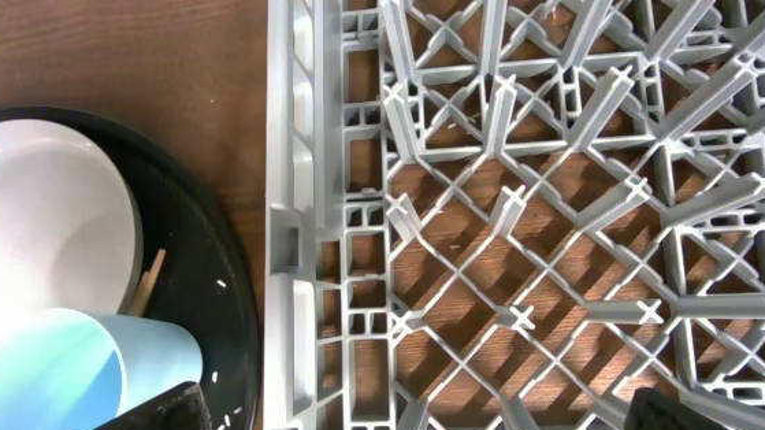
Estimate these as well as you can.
Relative to the gripper, which way, right or left in the camera view, is the light-blue cup at (82, 364)'s sideways misalignment?

left

With respect to the light-blue cup at (82, 364), does a leftward slide of the gripper in the camera image move it away from it or toward it?

toward it

